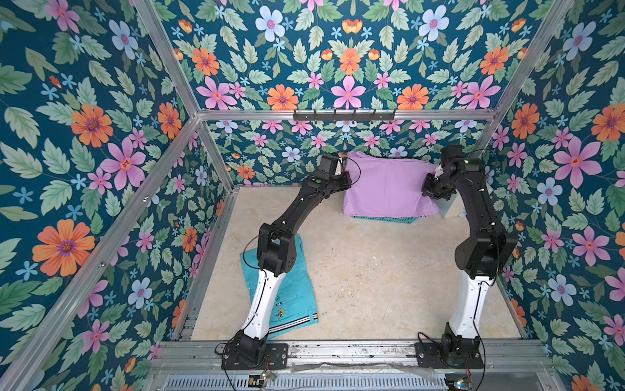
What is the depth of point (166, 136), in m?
0.81
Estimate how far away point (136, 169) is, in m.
0.70
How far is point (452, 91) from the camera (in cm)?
89.7
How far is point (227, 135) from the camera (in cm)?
104.2
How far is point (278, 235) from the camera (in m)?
0.65
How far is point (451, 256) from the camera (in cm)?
99.3
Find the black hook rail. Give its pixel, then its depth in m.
(315, 116), 0.943 m
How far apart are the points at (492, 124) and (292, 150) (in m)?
0.84
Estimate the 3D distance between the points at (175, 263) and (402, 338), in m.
0.84
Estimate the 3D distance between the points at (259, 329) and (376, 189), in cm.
64.1
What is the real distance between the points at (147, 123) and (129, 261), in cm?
41.4
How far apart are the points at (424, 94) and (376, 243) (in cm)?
61.6
